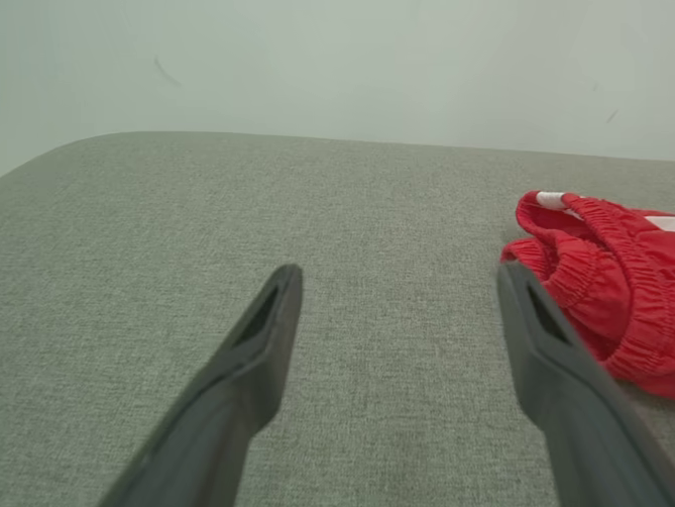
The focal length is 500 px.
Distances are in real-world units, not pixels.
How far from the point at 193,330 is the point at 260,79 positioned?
1.376 ft

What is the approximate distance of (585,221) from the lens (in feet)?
0.748

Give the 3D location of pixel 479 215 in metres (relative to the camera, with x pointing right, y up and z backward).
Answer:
(0.092, 0.024, -0.312)

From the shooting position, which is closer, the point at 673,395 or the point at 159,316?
the point at 673,395

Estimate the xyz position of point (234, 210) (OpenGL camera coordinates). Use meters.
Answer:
(-0.065, 0.027, -0.321)

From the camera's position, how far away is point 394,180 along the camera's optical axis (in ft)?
1.172

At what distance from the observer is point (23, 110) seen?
0.628 m

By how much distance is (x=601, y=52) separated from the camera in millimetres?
523

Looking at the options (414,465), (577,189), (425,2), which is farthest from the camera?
(425,2)

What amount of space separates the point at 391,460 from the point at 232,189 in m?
0.223

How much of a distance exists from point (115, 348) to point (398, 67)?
17.62 inches

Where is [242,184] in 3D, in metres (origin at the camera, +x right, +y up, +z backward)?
(-0.066, 0.049, -0.355)

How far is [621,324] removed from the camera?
189 mm

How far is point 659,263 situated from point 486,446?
11.0 centimetres

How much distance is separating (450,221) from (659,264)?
0.421 ft

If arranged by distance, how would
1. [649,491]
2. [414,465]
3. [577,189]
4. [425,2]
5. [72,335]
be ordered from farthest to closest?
1. [425,2]
2. [577,189]
3. [72,335]
4. [414,465]
5. [649,491]

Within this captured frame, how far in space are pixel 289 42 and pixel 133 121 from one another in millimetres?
218

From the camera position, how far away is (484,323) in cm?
23.0

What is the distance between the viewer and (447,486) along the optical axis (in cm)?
17.4

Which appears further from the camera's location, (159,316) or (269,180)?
(269,180)

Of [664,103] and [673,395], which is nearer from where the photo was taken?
[673,395]

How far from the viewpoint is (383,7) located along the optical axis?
52.6 centimetres

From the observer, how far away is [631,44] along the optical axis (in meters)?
0.516
